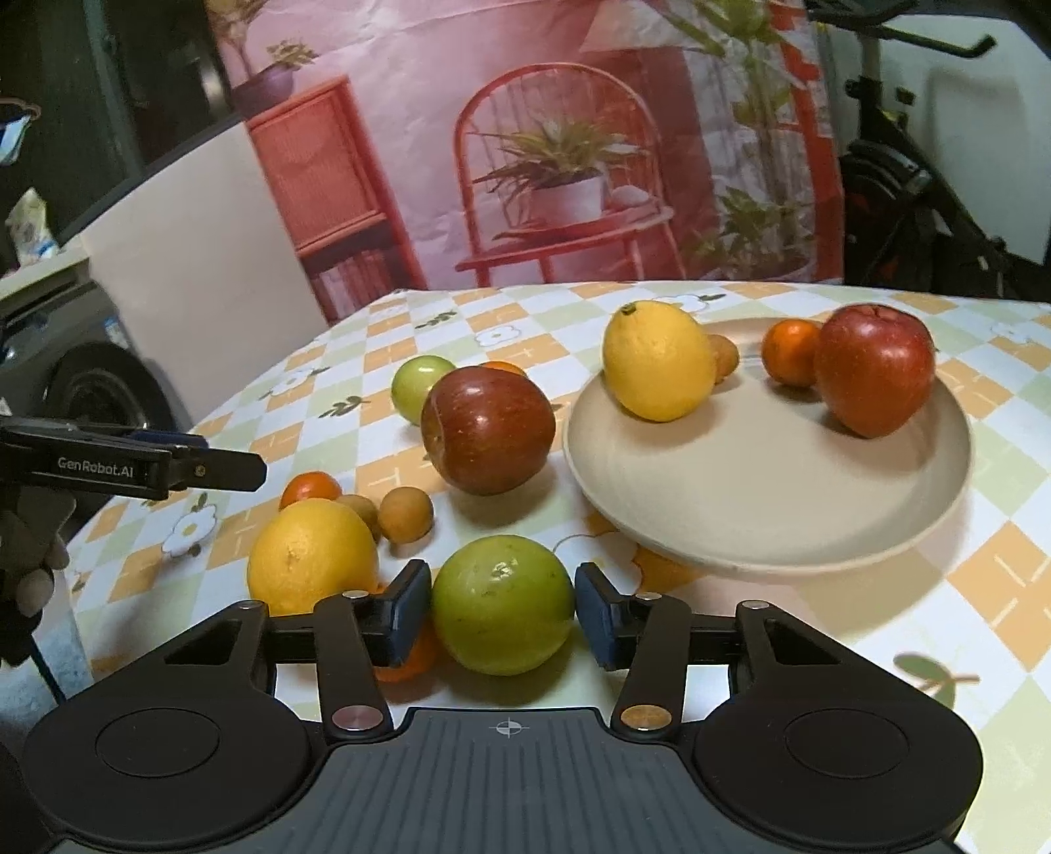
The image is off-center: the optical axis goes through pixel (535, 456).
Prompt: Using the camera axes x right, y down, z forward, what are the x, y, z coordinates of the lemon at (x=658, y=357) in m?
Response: (0.070, -0.047, 0.212)

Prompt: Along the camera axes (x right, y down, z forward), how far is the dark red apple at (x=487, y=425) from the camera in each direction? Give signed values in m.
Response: (-0.007, -0.015, 0.211)

